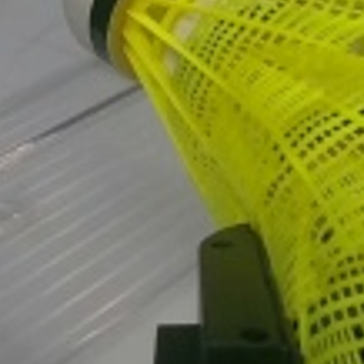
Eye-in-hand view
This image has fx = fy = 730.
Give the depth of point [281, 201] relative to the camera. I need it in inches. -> about 3.7 in
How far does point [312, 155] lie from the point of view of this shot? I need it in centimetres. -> about 9.4 cm
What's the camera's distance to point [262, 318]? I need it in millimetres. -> about 80 mm
